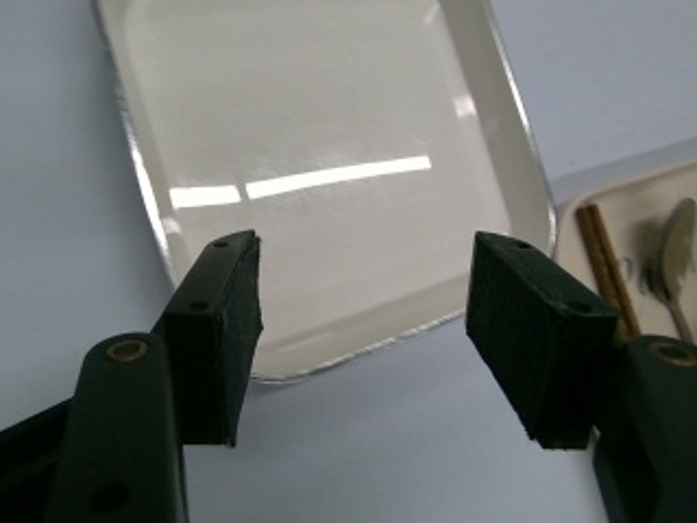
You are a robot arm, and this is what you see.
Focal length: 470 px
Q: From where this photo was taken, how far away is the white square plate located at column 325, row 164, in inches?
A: Approximately 6.9 inches.
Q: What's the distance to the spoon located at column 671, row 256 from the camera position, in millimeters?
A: Approximately 228 millimeters.
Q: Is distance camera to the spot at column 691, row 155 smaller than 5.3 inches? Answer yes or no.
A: No.
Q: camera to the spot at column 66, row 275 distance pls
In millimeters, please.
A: Approximately 138 millimeters.
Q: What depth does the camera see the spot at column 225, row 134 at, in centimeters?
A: Approximately 16.2 centimeters.
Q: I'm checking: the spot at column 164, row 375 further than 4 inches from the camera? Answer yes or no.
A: No.
